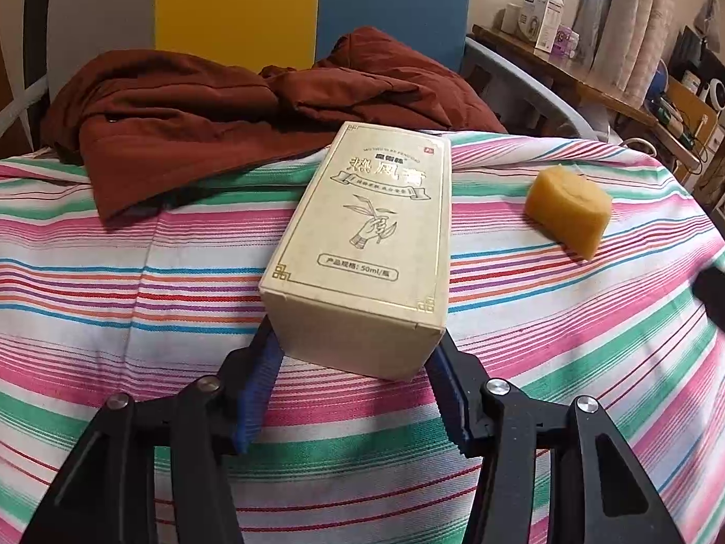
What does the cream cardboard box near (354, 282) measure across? 5.0 centimetres
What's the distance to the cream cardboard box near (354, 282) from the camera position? 8.5 centimetres
